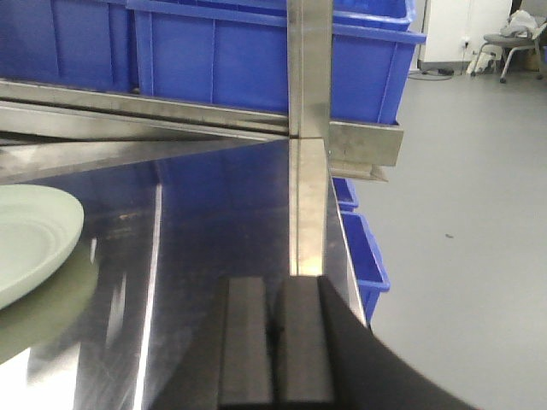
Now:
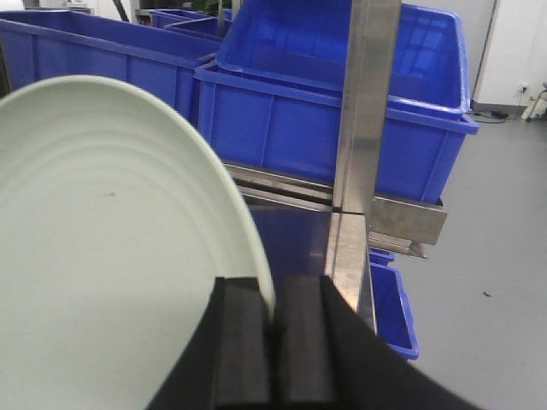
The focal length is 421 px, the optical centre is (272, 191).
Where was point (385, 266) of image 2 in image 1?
[351, 212]
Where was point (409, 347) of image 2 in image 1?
[380, 280]
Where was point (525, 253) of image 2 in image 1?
[481, 194]
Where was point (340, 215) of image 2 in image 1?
[298, 142]
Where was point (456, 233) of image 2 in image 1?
[415, 183]
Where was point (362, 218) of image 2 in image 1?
[321, 142]
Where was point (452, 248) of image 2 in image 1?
[413, 197]
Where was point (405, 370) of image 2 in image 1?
on the gripper
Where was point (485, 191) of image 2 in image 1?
[439, 142]
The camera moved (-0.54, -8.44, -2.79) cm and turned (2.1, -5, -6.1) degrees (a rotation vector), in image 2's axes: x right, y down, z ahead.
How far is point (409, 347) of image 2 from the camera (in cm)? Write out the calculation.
In image 1: (380, 280)
Lens distortion: small
Corrected for the turn = (380, 280) rotated by (-2.1, 5, 6.1) degrees = (410, 312)
Disparity in y = 312 - 347 = -35 px
Pixels from centre = 312 - 191 = 121 px
Depth = (focal length · move down - pixels from centre · move ahead) / disparity = (421 · (-8.44) - 121 · (-2.79)) / (-35) = (-3553.24 - (-337.59)) / (-35) = -3215.65 / (-35) = 91.9 cm
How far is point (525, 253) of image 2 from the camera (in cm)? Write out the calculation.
In image 1: (481, 194)
Lens distortion: small
Corrected for the turn = (481, 194) rotated by (-2.1, 5, 6.1) degrees = (527, 235)
Disparity in y = 235 - 253 = -18 px
Pixels from centre = 235 - 191 = 44 px
Depth = (focal length · move down - pixels from centre · move ahead) / disparity = (421 · (-8.44) - 44 · (-2.79)) / (-18) = (-3553.24 - (-122.76)) / (-18) = -3430.48 / (-18) = 190.6 cm
